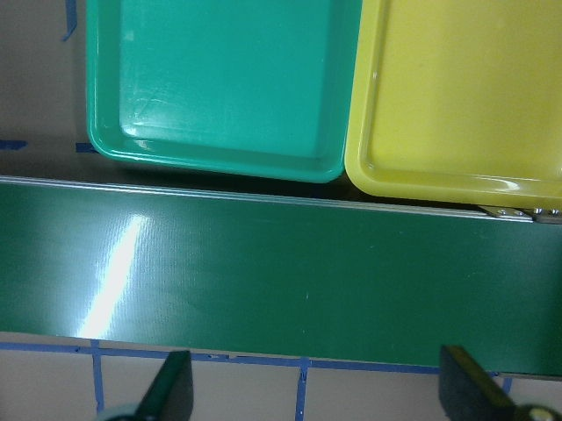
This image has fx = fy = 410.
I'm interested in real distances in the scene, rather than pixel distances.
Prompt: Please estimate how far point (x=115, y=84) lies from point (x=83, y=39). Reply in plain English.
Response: The 3D distance between point (x=115, y=84) and point (x=83, y=39) comes to 52 mm.

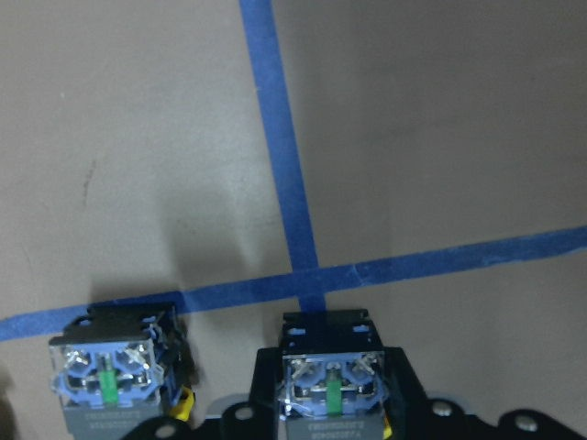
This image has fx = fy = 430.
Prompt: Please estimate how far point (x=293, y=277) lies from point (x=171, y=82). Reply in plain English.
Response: The 3D distance between point (x=293, y=277) and point (x=171, y=82) comes to 80 mm.

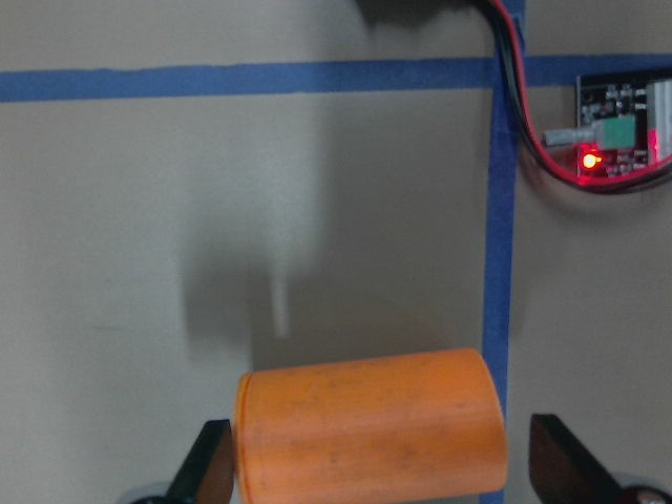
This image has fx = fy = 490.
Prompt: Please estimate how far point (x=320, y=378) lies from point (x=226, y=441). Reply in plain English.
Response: The 3D distance between point (x=320, y=378) and point (x=226, y=441) comes to 33 mm.

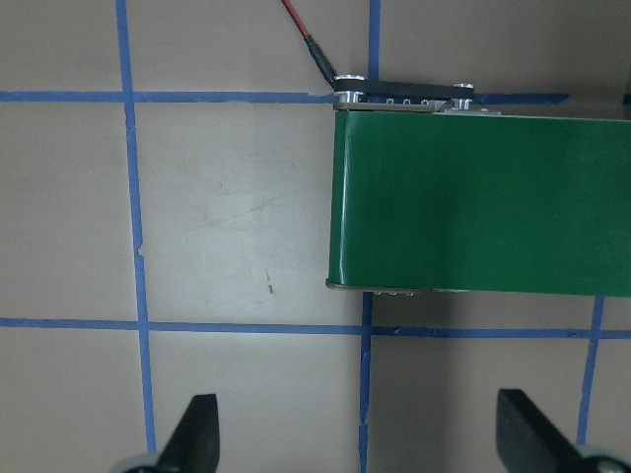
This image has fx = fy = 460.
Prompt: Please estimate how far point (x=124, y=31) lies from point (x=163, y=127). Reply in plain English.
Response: The 3D distance between point (x=124, y=31) and point (x=163, y=127) comes to 95 mm.

